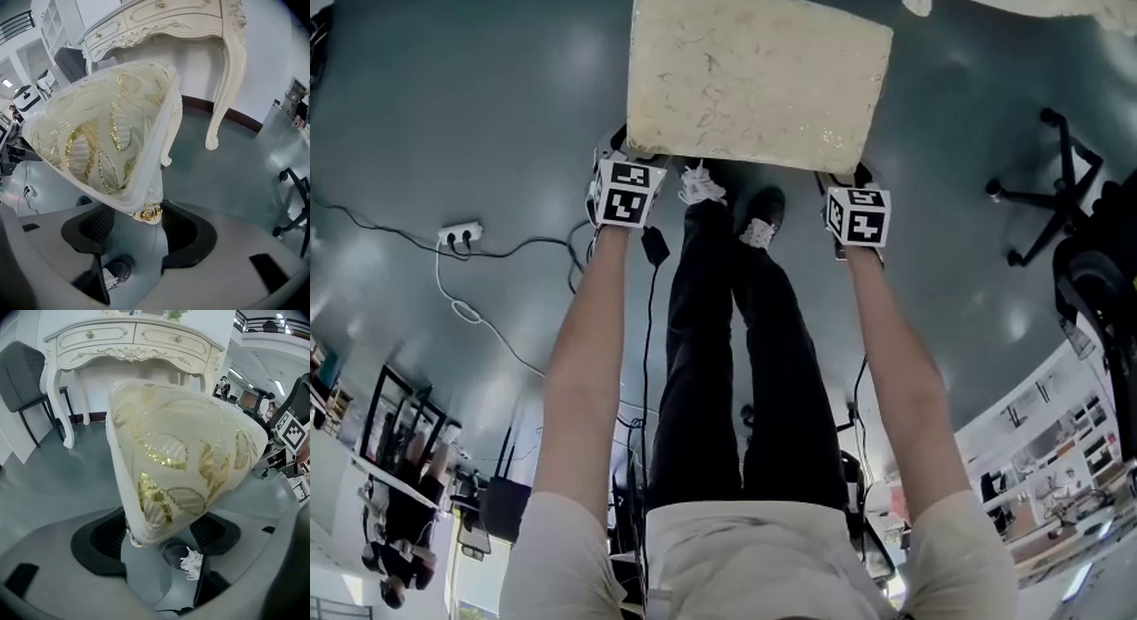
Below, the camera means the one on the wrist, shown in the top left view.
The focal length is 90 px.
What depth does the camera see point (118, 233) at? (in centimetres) It's about 30.4 centimetres away.
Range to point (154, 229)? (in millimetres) Close to 316 millimetres.
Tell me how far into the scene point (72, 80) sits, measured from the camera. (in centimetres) That's 56.9 centimetres.
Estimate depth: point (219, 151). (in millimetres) Roughly 513 millimetres from the viewpoint.
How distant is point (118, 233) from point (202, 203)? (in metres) Best guess: 0.391 metres.
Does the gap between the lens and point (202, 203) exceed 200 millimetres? yes
